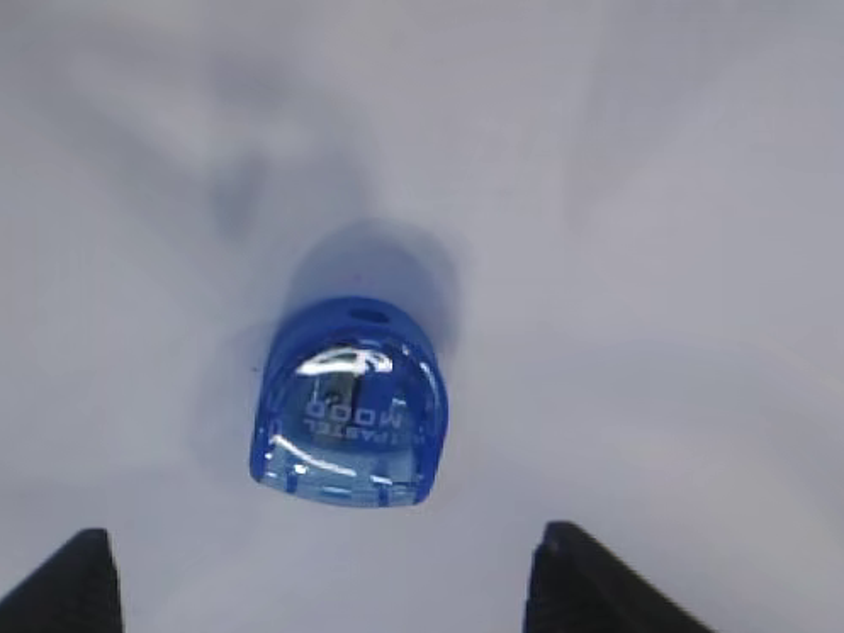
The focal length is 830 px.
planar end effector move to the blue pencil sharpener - right 7 millimeters / up 3 millimeters
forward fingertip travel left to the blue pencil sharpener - 38 millimeters
